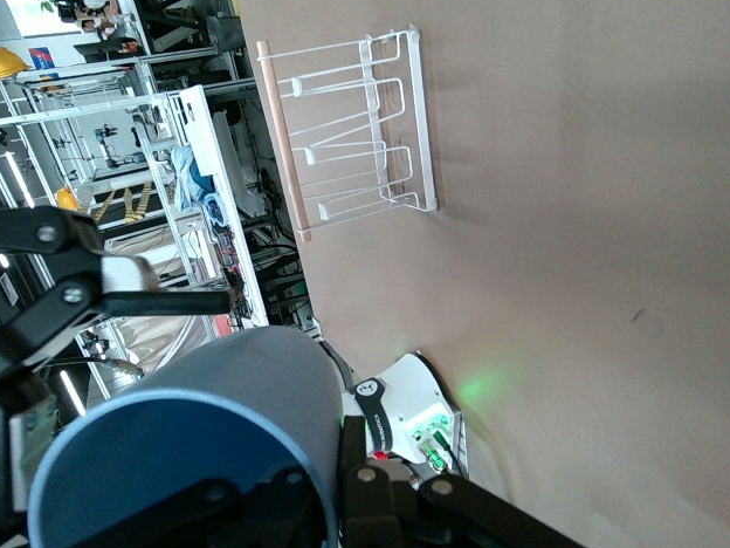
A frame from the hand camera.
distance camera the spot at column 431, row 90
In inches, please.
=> 22.4 inches
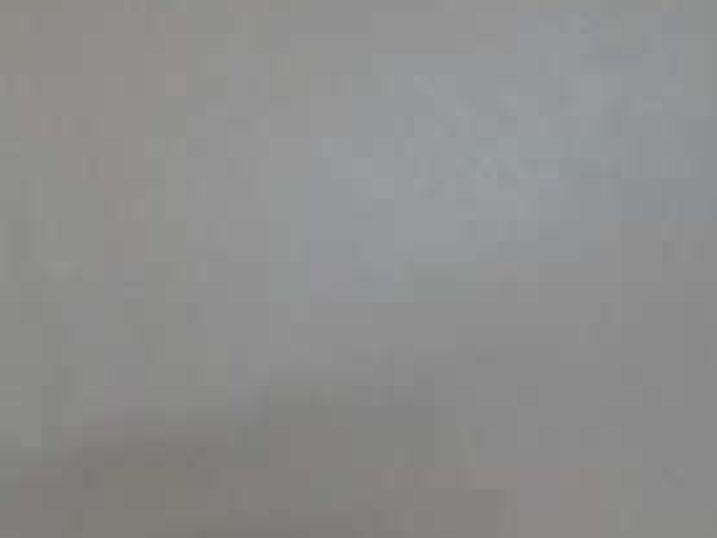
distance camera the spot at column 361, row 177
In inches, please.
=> 23.3 inches
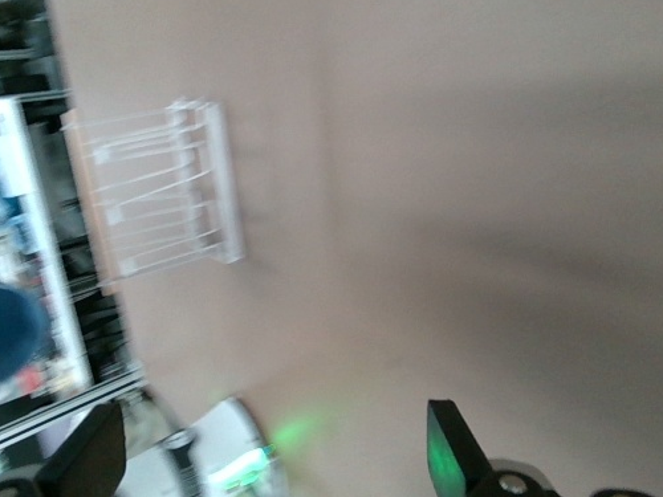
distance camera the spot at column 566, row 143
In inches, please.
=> 13.5 inches
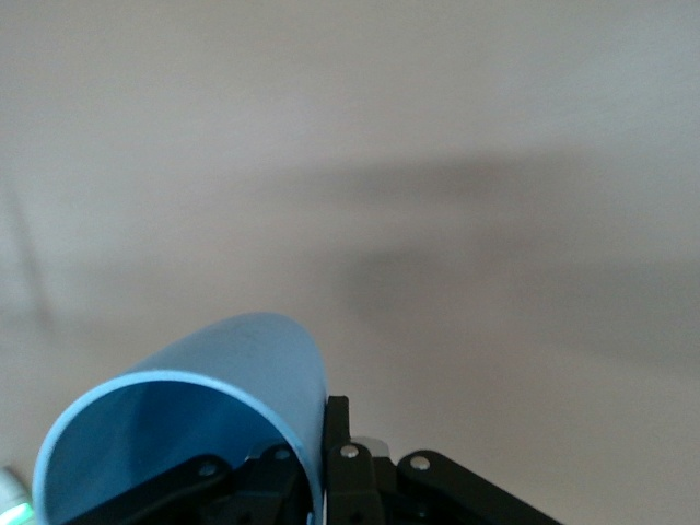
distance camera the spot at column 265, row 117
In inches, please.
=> 14.6 inches
